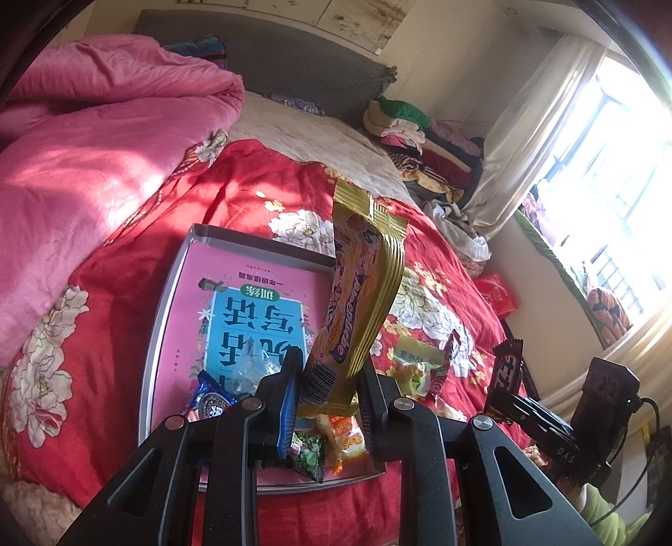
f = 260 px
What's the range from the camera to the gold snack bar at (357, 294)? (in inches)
3.8 inches
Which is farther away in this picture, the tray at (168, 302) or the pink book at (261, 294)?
the pink book
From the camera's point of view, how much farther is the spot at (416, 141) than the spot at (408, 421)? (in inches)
57.0 inches
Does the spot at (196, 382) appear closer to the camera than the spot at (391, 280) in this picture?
no
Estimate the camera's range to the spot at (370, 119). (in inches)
65.4 inches
